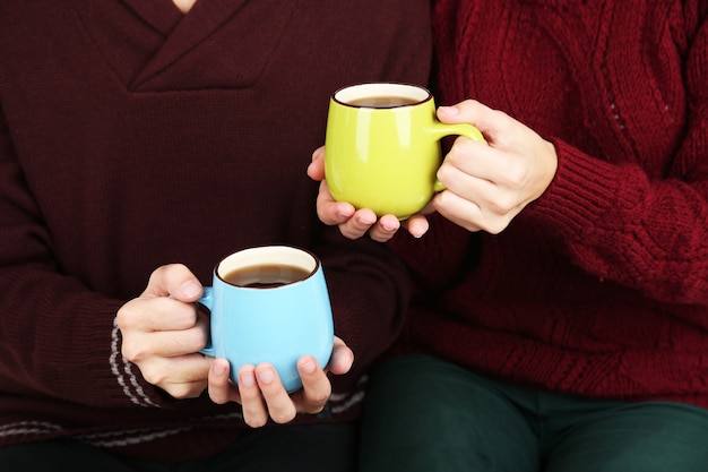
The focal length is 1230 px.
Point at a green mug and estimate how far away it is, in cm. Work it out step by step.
Pixel: (386, 147)
Edges: (382, 215), (388, 83)
Size in the image = √((388 - 382)² + (215 - 83)²) = 132 px
Actual size ≈ 10.5 cm
Distance from the camera = focal length · actual size / size in the image = 1230 · 10.5 / 132 = 97.8 cm
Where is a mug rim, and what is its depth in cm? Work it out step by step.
Pixel: (277, 250)
Edges: (214, 266), (319, 260)
Size in the image = √((319 - 214)² + (266 - 260)²) = 105 px
Actual size ≈ 8.0 cm
Distance from the camera = focal length · actual size / size in the image = 1230 · 8.0 / 105 = 93.7 cm
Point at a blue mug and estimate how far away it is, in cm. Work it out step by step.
Pixel: (269, 310)
Edges: (241, 250), (301, 386)
Size in the image = √((301 - 241)² + (386 - 250)²) = 149 px
Actual size ≈ 11.0 cm
Distance from the camera = focal length · actual size / size in the image = 1230 · 11.0 / 149 = 90.8 cm
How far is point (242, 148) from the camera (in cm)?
116.1
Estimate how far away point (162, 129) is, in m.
1.142
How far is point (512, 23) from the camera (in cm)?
116.9
